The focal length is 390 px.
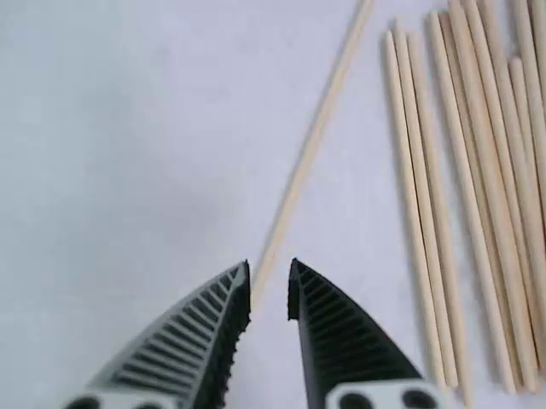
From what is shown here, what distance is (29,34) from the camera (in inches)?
9.34

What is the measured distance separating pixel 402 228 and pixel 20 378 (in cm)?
25.7

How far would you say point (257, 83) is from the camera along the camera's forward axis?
21.2cm

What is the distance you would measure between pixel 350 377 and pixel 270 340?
0.14 metres

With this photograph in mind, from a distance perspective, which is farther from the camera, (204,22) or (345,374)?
(204,22)

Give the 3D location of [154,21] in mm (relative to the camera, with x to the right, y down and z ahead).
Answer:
(-63, -102, 222)

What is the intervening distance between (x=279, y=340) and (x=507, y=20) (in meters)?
0.20

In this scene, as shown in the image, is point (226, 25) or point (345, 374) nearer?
point (345, 374)

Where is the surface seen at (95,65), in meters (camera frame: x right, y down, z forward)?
(-0.101, -0.081, 0.230)

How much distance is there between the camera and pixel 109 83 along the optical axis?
0.23 metres

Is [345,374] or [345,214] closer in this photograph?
[345,374]

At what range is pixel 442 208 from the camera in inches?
7.70

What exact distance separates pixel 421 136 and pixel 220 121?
0.11 meters

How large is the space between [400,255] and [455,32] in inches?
4.47

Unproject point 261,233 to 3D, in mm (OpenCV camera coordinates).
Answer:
(-2, 18, 216)

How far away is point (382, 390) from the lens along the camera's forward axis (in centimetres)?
7.9

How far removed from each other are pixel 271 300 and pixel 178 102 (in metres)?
0.12

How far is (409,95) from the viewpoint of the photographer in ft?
0.64

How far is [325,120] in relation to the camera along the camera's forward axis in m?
0.20

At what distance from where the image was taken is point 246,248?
218mm

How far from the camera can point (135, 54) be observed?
22.5 cm
